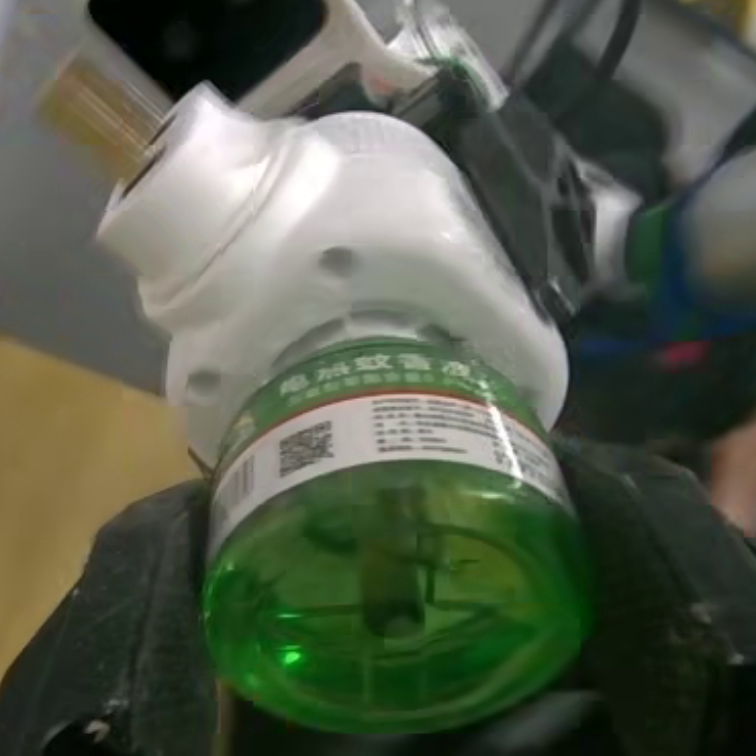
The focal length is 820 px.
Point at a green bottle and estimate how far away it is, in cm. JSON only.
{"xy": [452, 622], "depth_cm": 8.6}
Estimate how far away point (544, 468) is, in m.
0.085
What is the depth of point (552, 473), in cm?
8.5
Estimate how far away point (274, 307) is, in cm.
10.5
